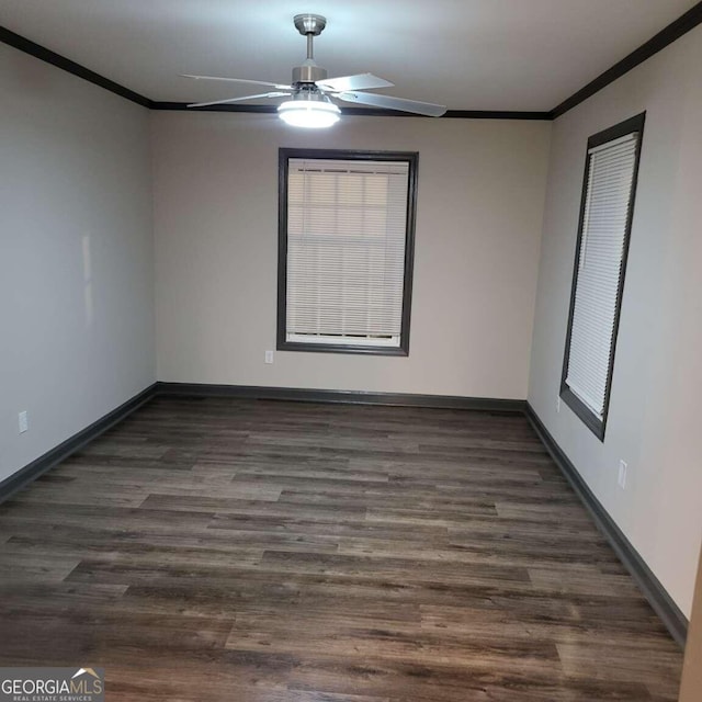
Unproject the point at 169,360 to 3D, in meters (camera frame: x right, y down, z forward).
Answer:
(-1.61, 0.08, 5.39)

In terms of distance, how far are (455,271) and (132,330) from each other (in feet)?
8.76

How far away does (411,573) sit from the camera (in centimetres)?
275

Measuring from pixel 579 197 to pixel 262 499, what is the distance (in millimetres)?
2762

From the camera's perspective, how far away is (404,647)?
7.44ft

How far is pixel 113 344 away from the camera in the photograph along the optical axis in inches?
178

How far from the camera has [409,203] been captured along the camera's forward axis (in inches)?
197

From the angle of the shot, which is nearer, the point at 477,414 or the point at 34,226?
the point at 34,226

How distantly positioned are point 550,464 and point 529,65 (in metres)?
2.49

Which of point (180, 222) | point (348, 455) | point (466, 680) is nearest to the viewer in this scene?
point (466, 680)

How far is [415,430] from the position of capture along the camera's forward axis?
4.71m

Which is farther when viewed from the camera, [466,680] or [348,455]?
[348,455]

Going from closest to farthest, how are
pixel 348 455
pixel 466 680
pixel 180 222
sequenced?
pixel 466 680 < pixel 348 455 < pixel 180 222

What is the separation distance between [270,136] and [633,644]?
168 inches

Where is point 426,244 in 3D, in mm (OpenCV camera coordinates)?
(623, -887, 5047)

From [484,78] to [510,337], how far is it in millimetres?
2176

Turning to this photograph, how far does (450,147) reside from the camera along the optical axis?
4895mm

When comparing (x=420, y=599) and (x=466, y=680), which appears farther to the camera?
(x=420, y=599)

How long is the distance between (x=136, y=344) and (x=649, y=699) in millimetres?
4179

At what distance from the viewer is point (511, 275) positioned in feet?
16.6

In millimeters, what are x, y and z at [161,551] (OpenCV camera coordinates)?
(-893, 945, 2871)

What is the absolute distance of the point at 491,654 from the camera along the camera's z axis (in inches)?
88.4

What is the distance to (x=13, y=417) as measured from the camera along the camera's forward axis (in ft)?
11.0
